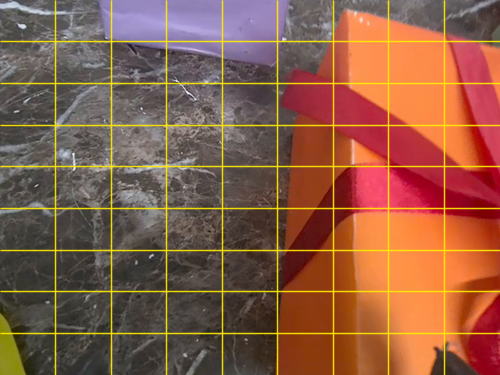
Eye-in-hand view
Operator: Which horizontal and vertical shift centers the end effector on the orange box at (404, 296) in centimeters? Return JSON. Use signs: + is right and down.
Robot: {"right_cm": 4.7, "down_cm": -0.2}
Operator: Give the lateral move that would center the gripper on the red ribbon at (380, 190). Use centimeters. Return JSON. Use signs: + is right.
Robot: {"right_cm": 4.4}
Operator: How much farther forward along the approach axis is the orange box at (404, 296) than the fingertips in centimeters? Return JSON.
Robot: {"result_cm": 2.5}
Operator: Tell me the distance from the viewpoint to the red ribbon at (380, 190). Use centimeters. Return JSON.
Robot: {"result_cm": 13.2}
